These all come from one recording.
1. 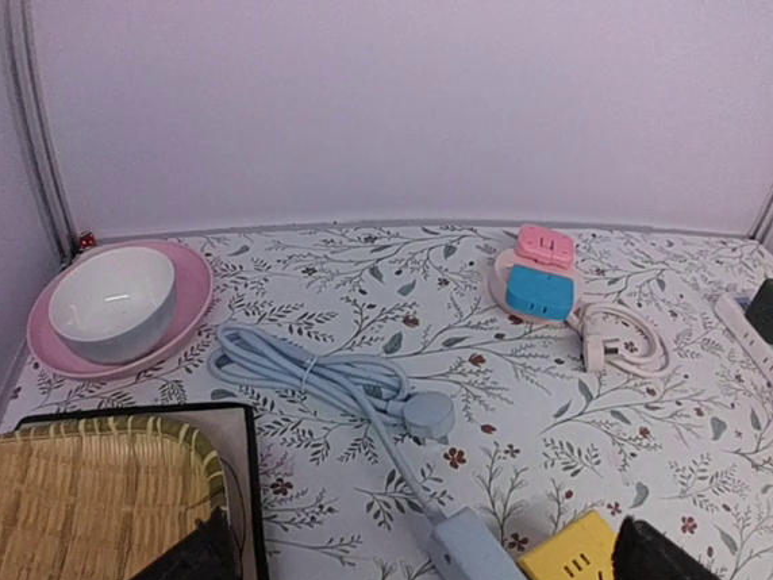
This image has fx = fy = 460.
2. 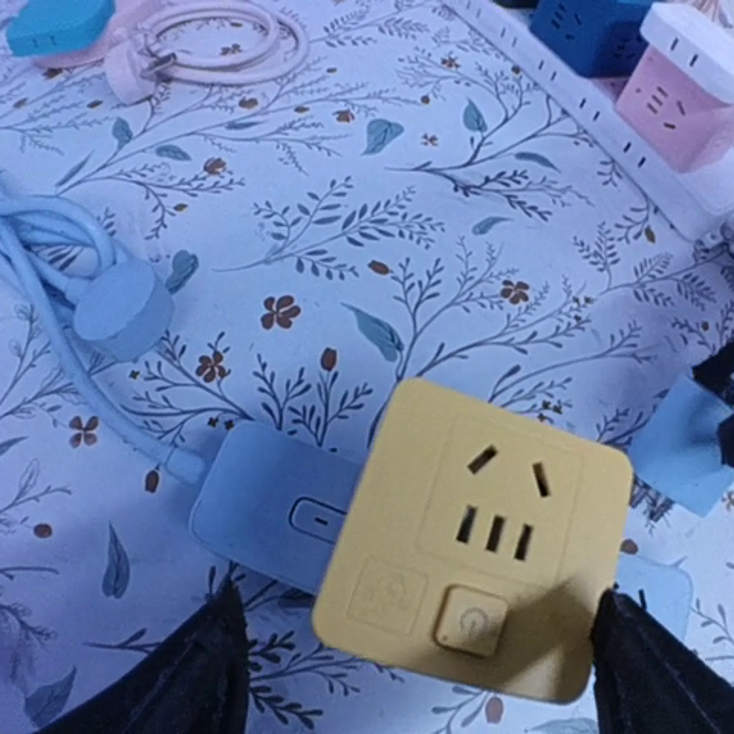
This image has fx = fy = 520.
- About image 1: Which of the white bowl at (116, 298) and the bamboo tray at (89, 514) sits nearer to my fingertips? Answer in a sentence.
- The bamboo tray is the closer one.
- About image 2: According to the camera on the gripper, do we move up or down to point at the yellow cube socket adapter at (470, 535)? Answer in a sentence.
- The gripper should go up.
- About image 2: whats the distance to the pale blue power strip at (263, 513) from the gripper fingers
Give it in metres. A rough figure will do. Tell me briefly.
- 0.07 metres in a straight line.
